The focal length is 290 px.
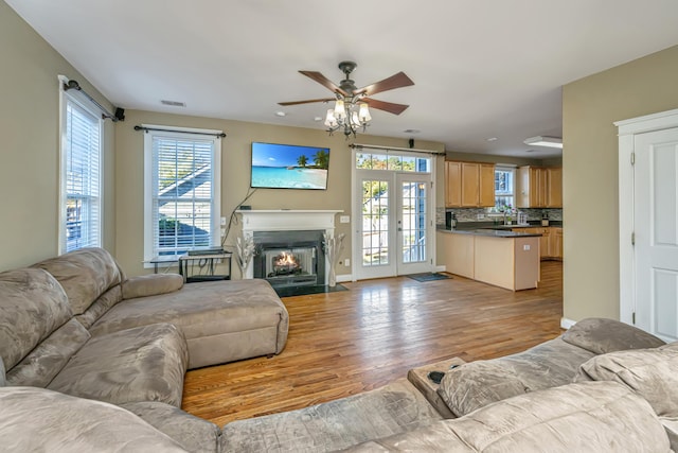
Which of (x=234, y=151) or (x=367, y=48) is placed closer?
(x=367, y=48)

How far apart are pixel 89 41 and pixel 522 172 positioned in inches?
342

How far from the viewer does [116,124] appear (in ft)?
13.0

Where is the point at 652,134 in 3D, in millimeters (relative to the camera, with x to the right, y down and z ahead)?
(2716, -800, 2555)

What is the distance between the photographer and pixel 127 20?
2.16 m

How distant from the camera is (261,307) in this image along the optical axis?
2578 mm

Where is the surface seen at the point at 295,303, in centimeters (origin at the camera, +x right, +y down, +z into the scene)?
(-61, 108, 411)

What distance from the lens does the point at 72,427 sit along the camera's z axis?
1.74 feet

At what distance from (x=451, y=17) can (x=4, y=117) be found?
10.4ft

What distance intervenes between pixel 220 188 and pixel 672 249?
16.6ft

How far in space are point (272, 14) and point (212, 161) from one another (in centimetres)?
278

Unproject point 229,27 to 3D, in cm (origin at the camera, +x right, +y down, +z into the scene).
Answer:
(-83, -151, 223)

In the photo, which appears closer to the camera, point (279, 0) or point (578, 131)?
point (279, 0)

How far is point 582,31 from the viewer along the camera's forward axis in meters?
2.25

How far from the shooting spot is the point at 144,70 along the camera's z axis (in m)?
2.92

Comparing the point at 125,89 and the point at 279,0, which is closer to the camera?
the point at 279,0

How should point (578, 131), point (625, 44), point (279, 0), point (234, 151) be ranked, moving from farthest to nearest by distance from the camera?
point (234, 151) → point (578, 131) → point (625, 44) → point (279, 0)

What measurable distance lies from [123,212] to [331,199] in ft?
10.0

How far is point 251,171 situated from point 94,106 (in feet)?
6.41

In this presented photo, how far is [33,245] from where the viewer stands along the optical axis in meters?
2.31

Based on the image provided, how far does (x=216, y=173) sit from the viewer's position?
174 inches

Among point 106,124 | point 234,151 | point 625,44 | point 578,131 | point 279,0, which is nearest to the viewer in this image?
point 279,0

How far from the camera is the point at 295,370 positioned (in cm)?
237
